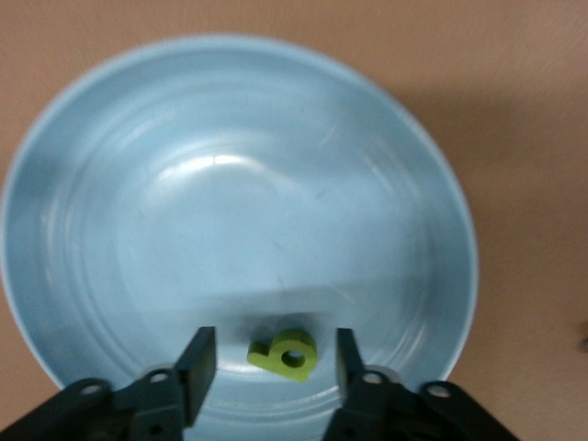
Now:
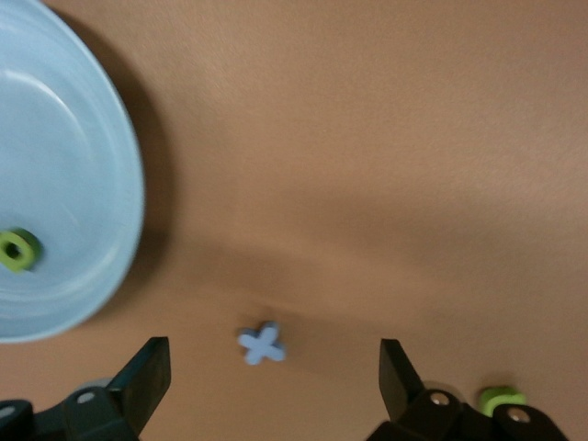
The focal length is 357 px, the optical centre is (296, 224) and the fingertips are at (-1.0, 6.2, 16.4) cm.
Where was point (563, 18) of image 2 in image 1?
out of view
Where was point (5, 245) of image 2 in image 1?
[280, 356]
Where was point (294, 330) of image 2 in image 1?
out of view
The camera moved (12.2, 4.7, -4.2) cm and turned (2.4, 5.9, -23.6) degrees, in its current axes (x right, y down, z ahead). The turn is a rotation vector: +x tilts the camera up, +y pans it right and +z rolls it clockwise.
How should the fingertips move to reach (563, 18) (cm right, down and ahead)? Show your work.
Match in image 1: out of view, so can't triangulate
Estimated depth ≈ 17.4 cm
Right of the camera = (x − centre x) × depth ÷ focal length = (563 − 296) × 17.4 ÷ 357 = 13.0 cm
Down from the camera = (y − centre y) × depth ÷ focal length = (18 − 224) × 17.4 ÷ 357 = -10.0 cm
From the fingertips = (right, down, depth) − fingertips = (13.0, -10.0, 17.4) − (-1.0, 6.2, 16.4) = (14.0, -16.2, 1.0) cm
Is that point where the fingertips would close? no
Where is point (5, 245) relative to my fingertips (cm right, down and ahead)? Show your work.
Match in image 1: (280, 356)
Lens distortion: small
With the camera's turn undone = (280, 356) rotated by (-2.4, -5.9, 23.6) degrees = (187, 350)
Disparity in x = 187 − 5 = 182 px
Pixels from centre = 187 − 296 = -109 px
Depth = (focal length × move right − pixels from centre × move ahead) ÷ disparity = (357 × 12.2 − (-109) × (-4.2)) ÷ 182 = (4355.4 − 457.8) ÷ 182 = 3897.6 ÷ 182 = 21.4 cm
Right of the camera ≈ -17.7 cm
Down from the camera ≈ 1.3 cm
From the fingertips = (right, down, depth) − fingertips = (-17.7, 1.3, 21.4) − (-1.0, 6.2, 16.4) = (-16.7, -4.9, 5.0) cm
Is that point where the fingertips would close? no
